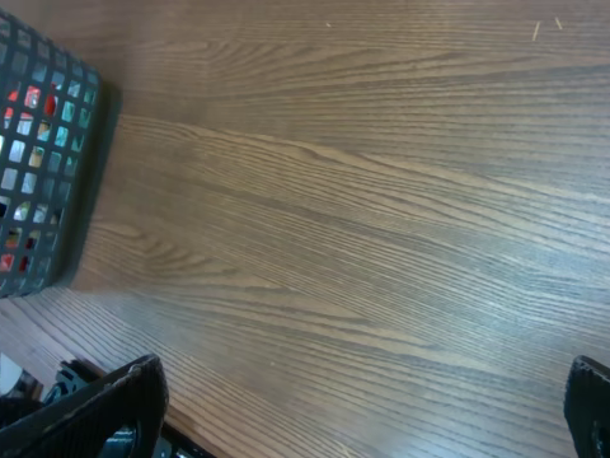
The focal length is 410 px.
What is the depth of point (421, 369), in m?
0.379
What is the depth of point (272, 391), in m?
0.441
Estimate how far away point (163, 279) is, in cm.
54.1
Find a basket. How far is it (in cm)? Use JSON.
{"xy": [34, 102], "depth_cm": 52.9}
